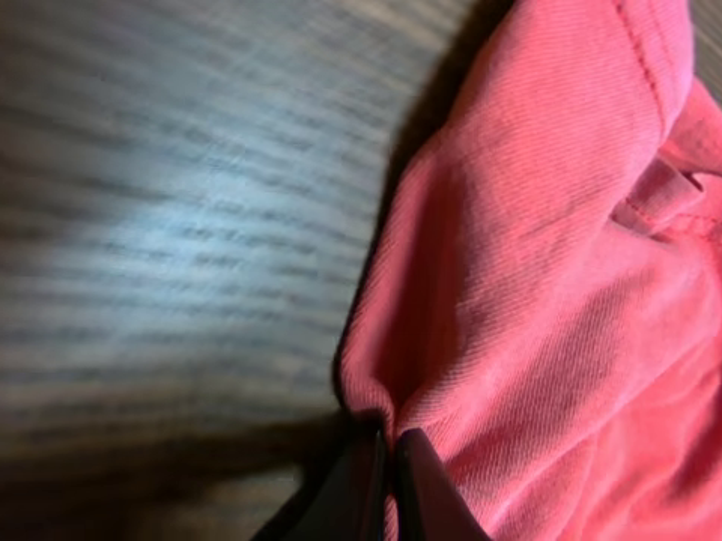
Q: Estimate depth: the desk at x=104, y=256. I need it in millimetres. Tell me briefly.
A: In camera coordinates, the desk at x=104, y=256 has a depth of 70 mm.
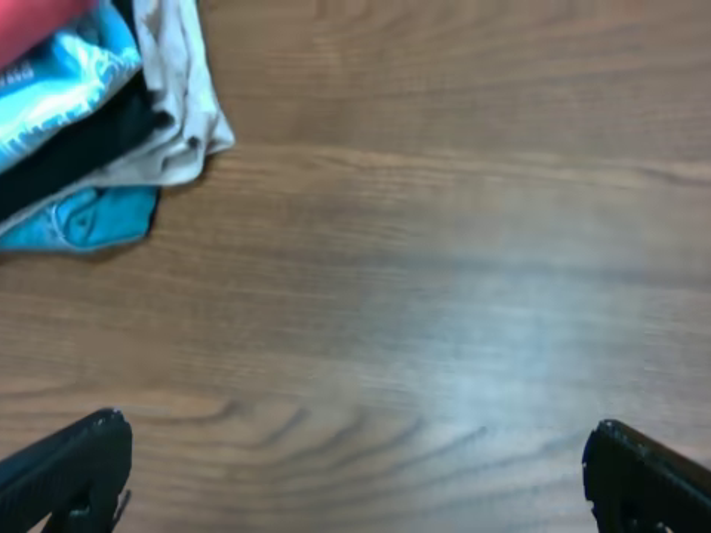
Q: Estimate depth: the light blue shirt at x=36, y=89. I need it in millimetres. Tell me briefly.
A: In camera coordinates, the light blue shirt at x=36, y=89 has a depth of 216 mm.
